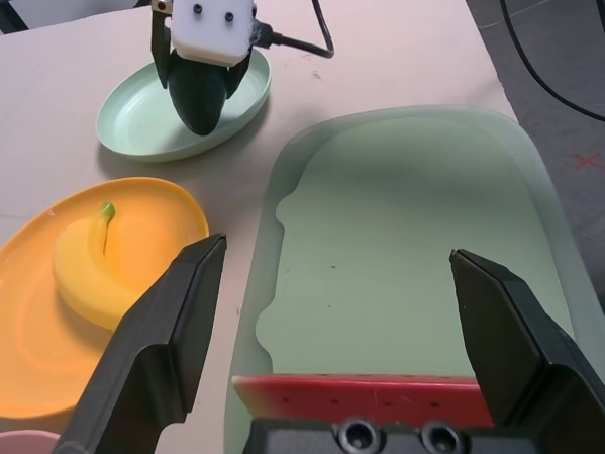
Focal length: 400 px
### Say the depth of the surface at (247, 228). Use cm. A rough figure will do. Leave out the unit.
30

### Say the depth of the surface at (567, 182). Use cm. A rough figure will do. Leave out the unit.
109

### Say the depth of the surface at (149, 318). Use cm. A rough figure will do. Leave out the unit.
8

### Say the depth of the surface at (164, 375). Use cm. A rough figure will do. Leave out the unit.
8

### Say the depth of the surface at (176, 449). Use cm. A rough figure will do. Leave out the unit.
21

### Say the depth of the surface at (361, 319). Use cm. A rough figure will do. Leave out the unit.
23

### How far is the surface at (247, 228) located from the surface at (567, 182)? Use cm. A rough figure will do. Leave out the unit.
111

